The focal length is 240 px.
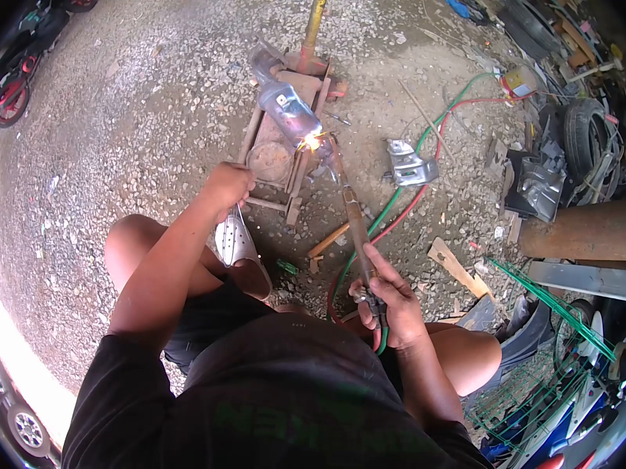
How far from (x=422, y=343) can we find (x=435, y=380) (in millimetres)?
83

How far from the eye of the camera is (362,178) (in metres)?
0.824

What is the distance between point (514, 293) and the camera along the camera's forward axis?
0.845 meters

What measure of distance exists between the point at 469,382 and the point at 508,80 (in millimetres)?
1566

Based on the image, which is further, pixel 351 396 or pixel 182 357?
pixel 182 357

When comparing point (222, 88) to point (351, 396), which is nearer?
point (351, 396)

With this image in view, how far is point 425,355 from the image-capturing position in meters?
0.326

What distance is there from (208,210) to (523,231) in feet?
3.953

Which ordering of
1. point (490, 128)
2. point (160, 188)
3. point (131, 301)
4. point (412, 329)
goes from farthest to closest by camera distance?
point (490, 128) → point (160, 188) → point (412, 329) → point (131, 301)

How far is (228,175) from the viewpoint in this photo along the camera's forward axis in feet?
1.180

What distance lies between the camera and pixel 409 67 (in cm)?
84.9

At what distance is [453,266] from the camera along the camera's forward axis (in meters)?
0.834

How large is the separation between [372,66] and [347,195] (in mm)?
796

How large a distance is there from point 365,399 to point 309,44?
2.704 feet

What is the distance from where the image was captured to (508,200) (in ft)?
2.536

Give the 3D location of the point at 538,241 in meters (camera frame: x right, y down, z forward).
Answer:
(1.017, 0.026, 0.728)

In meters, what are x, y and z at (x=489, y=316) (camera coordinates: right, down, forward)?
(0.793, 0.368, 0.820)

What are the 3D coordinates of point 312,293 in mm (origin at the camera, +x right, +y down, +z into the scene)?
(-3, 200, 799)

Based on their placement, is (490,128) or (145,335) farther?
(490,128)

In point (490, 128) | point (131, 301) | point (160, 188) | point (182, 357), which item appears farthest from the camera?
point (490, 128)

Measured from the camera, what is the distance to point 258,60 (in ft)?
1.574

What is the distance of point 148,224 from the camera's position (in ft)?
1.147

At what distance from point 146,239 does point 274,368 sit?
0.272 metres
